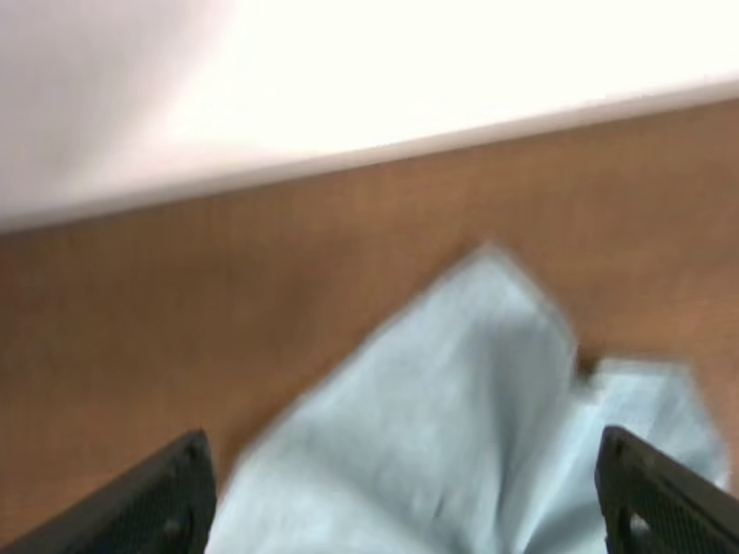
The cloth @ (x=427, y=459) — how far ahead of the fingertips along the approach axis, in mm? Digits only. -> 68
